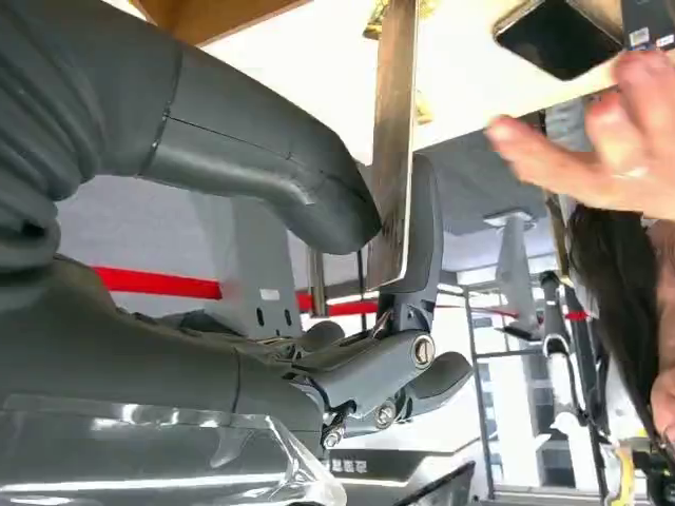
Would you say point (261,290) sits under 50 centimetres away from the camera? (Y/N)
N
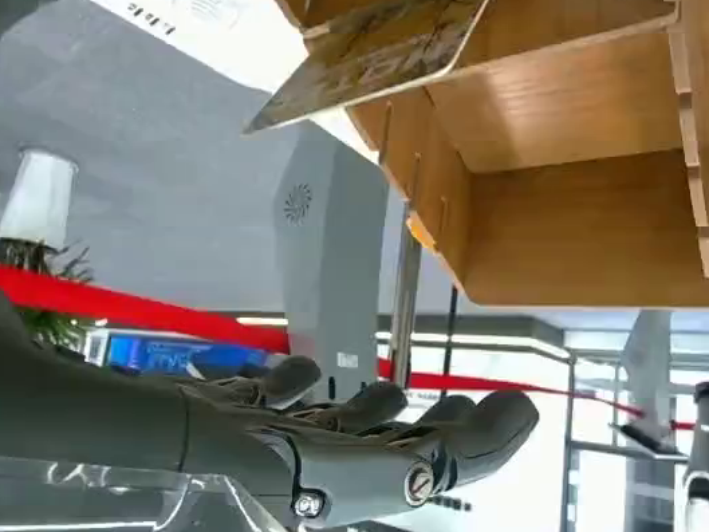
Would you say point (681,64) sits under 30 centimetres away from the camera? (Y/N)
Y
